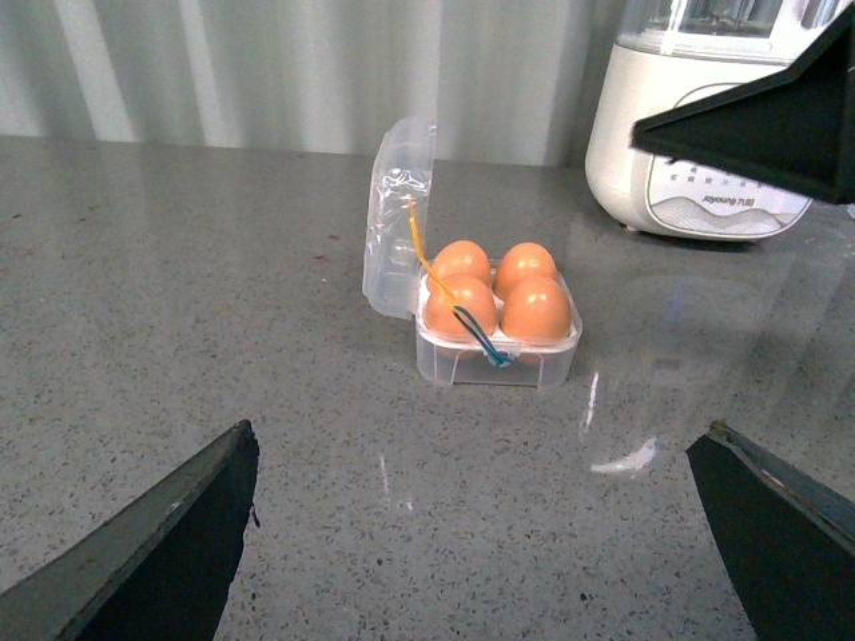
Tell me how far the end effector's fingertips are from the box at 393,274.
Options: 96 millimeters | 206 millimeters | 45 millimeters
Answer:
206 millimeters
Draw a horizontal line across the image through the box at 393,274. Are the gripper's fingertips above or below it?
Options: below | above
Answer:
below
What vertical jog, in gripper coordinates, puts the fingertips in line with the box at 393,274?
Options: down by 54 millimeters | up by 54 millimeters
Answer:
down by 54 millimeters
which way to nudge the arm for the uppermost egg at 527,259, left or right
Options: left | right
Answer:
right
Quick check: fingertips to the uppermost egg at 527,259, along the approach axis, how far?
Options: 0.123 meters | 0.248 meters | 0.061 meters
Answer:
0.248 meters
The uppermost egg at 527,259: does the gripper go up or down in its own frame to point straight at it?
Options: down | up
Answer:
down
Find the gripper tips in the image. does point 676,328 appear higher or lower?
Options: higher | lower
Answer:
higher
